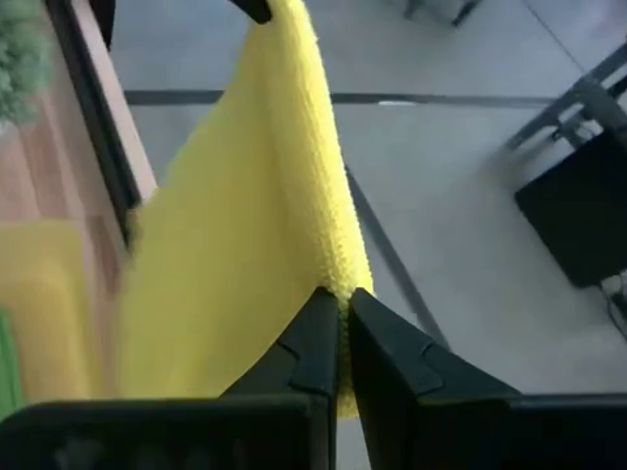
1. Camera-wise, pixel <571, 122> or pixel <511, 332>, which is closer?
Pixel <511, 332>.
2. I'd like to know the distance between pixel <463, 222> and pixel <406, 116>. In m, please.
0.68m.
3. does pixel <519, 119> sit further than 6.8m away from the lens
Reply YES or NO.
NO.
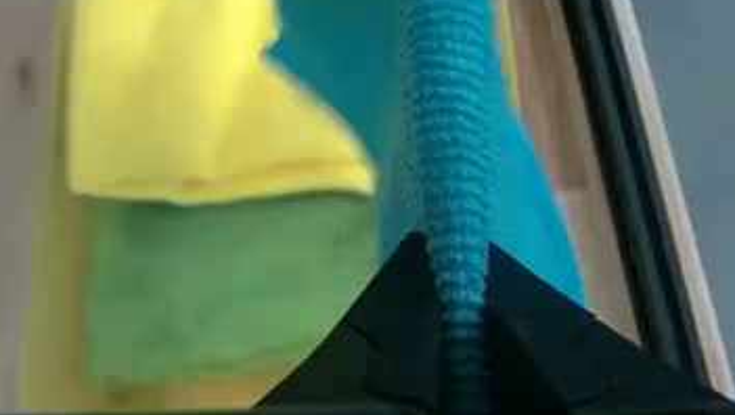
4. Camera-wise, pixel <729, 112> or pixel <61, 5>, which is closer?
Pixel <61, 5>.
5. I'd like to know the distance between pixel <61, 5> and pixel <285, 212>. In m, please.
0.16m.
6. does pixel <589, 168> sit further than 0.68m away from the lens
Reply YES or NO.
NO.
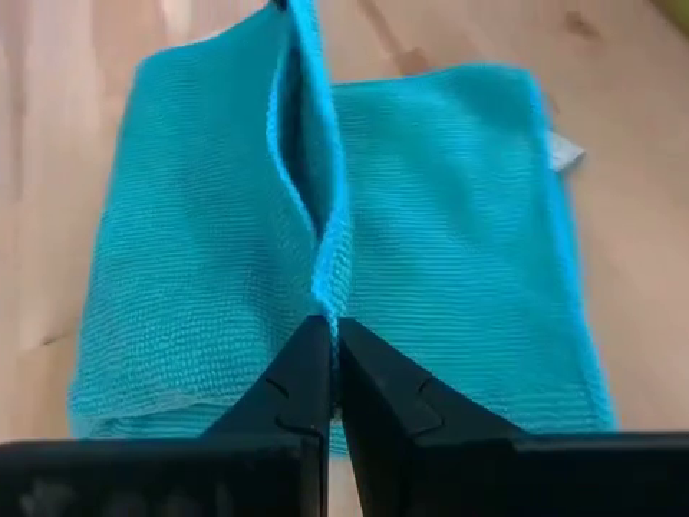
7. Camera-wise, pixel <128, 145> or pixel <602, 412>, which is closer?
Pixel <602, 412>.
8. I'd like to know the distance between pixel <128, 145> and pixel <332, 55>. In m, please.
0.11m.
9. does pixel <233, 395> sit further than 0.068m away from the lens
Reply YES or NO.
YES.
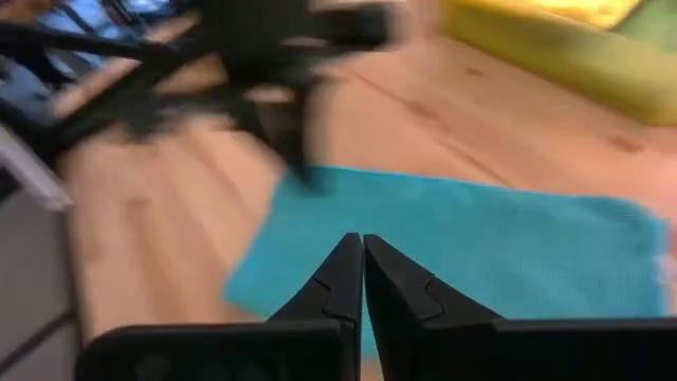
10. Camera-wise, pixel <430, 127> or pixel <456, 315>, which is closer?
Pixel <456, 315>.
11. I'd like to know the distance between pixel <655, 205> and pixel <92, 180>. In m, please.
0.58m.
12. does pixel <259, 236> sit further than 0.6m away from the lens
Reply YES or NO.
NO.
